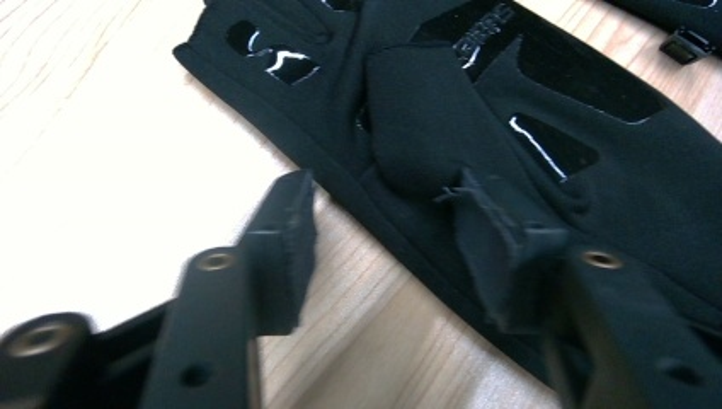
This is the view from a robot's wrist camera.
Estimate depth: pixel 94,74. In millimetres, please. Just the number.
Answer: 122
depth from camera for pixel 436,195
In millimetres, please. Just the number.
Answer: 104
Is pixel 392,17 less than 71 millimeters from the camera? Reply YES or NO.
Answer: NO
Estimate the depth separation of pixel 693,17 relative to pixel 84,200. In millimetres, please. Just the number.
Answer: 33
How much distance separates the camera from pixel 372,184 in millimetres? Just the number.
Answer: 106
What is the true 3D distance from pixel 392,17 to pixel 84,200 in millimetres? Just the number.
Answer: 113
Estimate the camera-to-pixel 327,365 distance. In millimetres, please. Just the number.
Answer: 103
